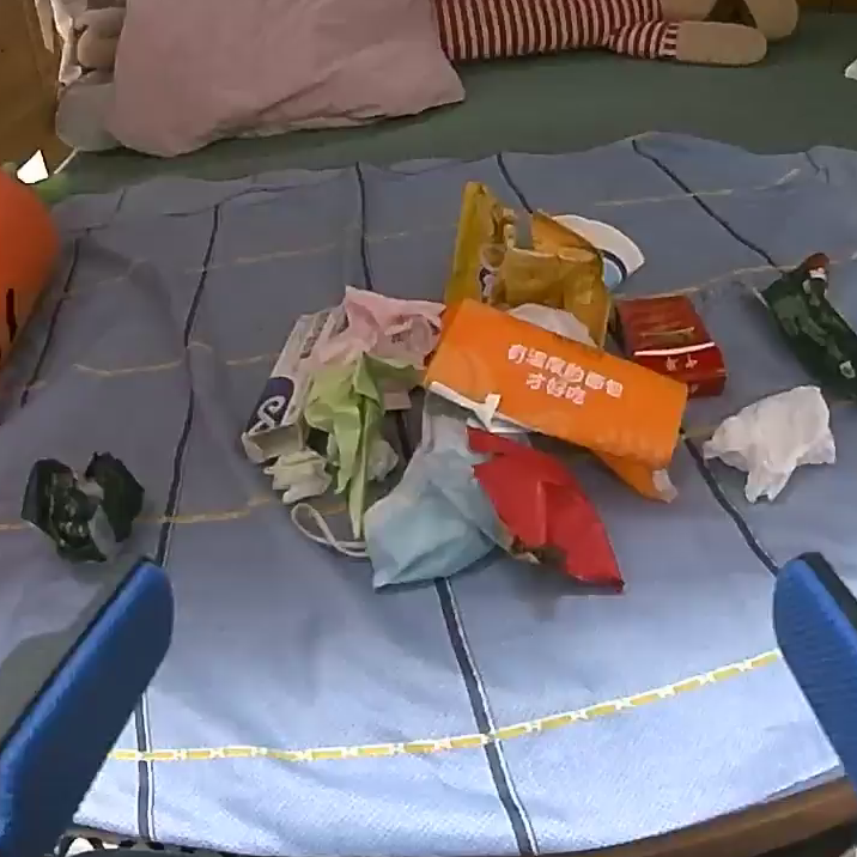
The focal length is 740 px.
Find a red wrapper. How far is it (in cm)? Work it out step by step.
Pixel: (554, 514)
Edges: (498, 434), (589, 585)
Size in pixels = sqrt((589 - 498)**2 + (585 - 434)**2) = 176 px
Actual size ~ 8.7 cm
Distance = focal length * actual size / size in pixels = 740 * 8.7 / 176 = 36.6 cm
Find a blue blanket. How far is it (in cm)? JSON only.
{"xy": [285, 663], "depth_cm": 32.6}
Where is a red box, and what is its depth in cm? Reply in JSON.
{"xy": [668, 340], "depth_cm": 47.8}
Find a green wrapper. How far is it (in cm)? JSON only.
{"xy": [820, 330], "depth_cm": 45.7}
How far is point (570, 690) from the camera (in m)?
0.309
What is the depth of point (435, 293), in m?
0.582
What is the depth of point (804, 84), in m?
0.998
